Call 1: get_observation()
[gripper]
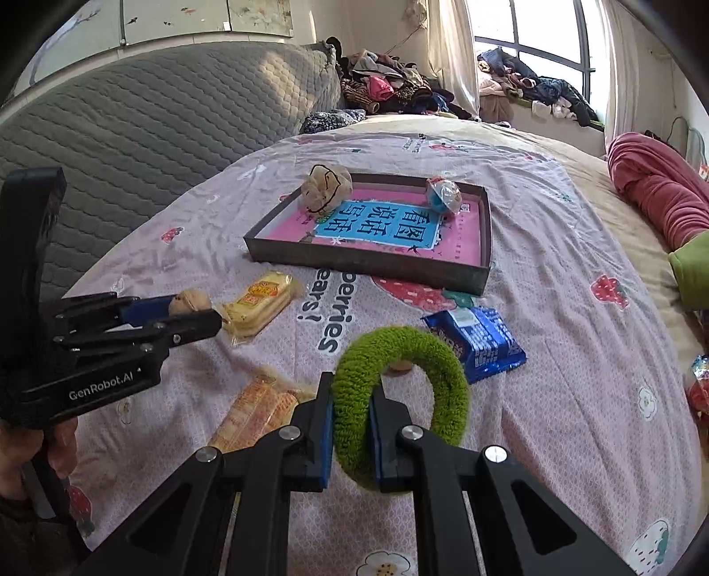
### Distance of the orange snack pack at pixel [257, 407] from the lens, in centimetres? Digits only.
15.9

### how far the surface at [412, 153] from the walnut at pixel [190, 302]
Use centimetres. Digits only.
62.6

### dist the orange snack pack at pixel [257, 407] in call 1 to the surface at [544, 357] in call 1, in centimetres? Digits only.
22.8

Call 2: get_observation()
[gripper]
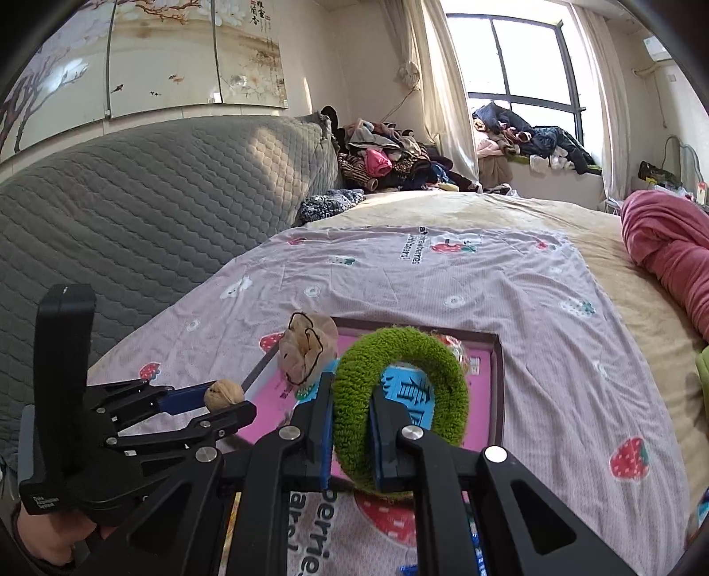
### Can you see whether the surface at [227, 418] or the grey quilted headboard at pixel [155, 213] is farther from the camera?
grey quilted headboard at pixel [155, 213]

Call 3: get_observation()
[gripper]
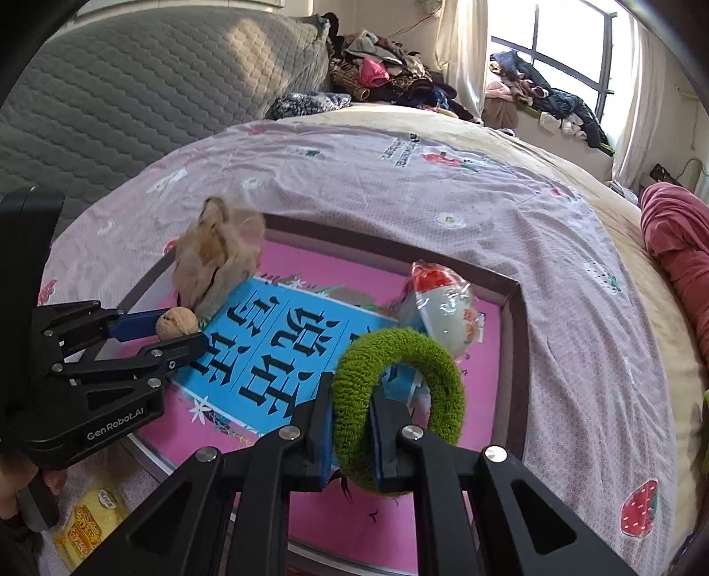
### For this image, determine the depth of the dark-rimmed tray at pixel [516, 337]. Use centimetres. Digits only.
17.5

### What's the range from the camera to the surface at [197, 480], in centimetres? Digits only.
5.0

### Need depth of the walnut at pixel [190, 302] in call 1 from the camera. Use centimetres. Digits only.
15.6

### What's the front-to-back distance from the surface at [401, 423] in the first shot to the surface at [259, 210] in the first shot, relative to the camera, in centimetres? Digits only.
37.2

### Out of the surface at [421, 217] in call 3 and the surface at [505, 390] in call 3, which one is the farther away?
surface at [421, 217] in call 3

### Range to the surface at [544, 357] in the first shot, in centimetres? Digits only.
18.8

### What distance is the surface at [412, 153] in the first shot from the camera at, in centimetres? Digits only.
58.1

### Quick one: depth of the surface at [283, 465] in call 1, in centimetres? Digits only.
6.4

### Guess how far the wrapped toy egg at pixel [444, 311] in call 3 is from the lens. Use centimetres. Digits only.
15.1

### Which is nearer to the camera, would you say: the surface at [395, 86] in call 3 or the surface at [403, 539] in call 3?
surface at [403, 539] in call 3

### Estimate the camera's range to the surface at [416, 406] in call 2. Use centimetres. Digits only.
29.3

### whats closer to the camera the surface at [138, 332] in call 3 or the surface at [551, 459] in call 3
surface at [551, 459] in call 3

